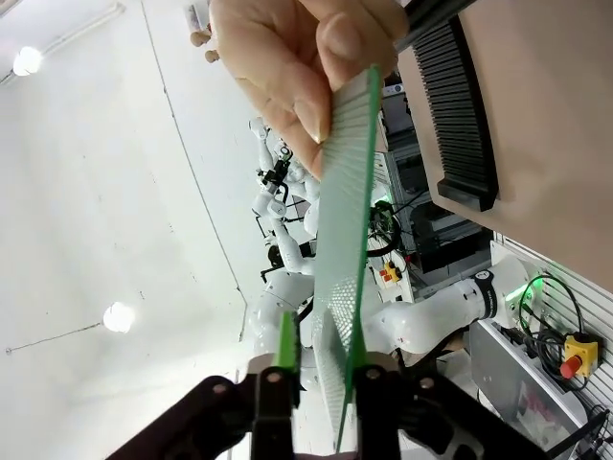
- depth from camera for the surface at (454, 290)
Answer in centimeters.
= 80.7
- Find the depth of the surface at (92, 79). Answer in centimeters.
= 414.1
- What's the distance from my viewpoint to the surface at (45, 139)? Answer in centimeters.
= 428.8
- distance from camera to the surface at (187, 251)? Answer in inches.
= 213.7
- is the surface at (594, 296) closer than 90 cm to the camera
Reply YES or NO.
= YES.
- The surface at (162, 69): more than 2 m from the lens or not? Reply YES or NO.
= YES.
